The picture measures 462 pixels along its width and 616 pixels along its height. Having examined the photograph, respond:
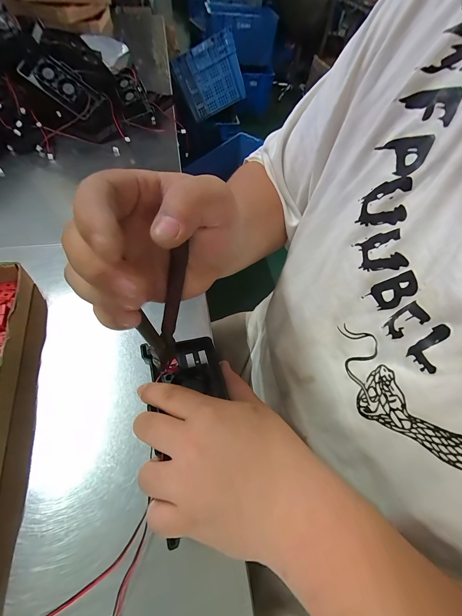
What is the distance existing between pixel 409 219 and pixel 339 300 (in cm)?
7.9

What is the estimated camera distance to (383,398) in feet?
0.637

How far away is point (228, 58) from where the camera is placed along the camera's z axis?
4.868ft

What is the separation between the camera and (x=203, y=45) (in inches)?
57.47

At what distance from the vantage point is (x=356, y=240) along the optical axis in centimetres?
21.2

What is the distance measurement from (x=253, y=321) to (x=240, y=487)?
1.021 feet

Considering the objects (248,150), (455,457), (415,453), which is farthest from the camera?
(248,150)

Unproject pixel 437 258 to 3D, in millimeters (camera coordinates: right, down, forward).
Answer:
(131, -31, 167)

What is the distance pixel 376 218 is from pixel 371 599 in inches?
8.79

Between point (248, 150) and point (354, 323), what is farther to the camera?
point (248, 150)

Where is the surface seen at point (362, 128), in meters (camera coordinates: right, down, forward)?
(0.102, -0.140, 0.205)

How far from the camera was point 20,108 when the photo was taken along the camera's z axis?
50.4cm

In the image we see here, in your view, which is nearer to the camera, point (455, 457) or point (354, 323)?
point (455, 457)

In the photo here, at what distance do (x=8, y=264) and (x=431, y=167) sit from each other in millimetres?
398

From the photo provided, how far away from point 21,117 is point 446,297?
2.406 ft

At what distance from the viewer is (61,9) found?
96.2cm

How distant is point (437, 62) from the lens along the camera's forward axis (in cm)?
15.9

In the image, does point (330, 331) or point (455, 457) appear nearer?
point (455, 457)

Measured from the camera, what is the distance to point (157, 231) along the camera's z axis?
0.434ft

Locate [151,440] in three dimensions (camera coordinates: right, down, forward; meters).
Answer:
(-0.057, 0.094, 0.187)

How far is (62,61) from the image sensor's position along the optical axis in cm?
51.7

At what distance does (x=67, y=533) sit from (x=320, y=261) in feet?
2.145

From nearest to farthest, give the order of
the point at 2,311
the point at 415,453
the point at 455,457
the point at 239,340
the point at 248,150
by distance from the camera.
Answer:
the point at 455,457
the point at 415,453
the point at 2,311
the point at 239,340
the point at 248,150
